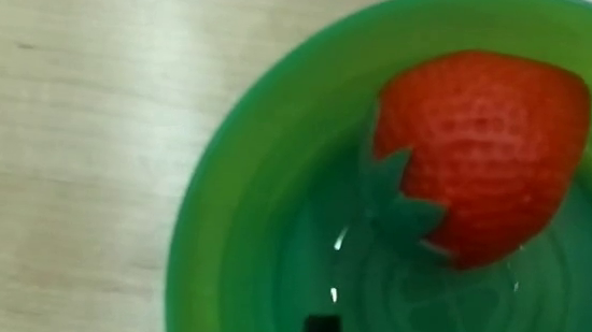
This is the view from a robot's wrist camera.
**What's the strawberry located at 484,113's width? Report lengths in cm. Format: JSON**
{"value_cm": 4}

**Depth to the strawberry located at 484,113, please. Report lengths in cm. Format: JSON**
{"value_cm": 15}

